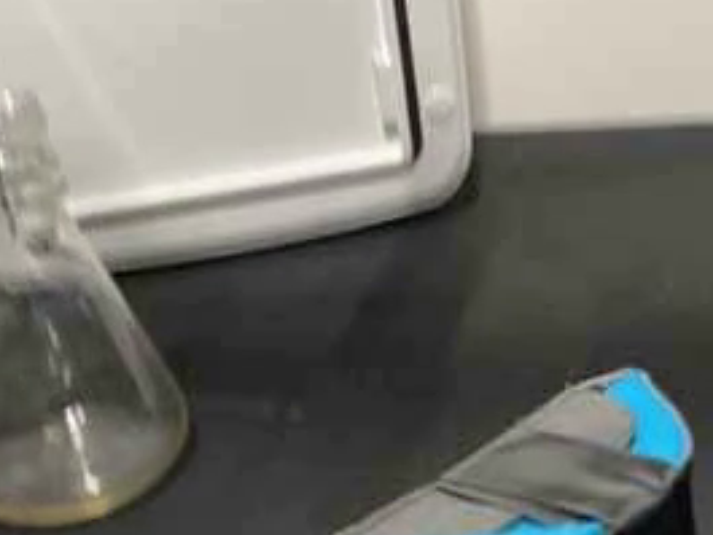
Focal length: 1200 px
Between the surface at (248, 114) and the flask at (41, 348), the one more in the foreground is the flask at (41, 348).
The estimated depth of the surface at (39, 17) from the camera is 0.588 m.
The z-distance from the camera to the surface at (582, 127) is 0.753 m.
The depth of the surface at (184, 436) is 0.442 m.
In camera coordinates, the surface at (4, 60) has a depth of 0.593 m.
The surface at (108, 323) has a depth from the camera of 0.418 m.
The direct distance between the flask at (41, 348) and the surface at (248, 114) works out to 0.245 m.
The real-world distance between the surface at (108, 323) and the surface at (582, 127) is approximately 0.419 m.
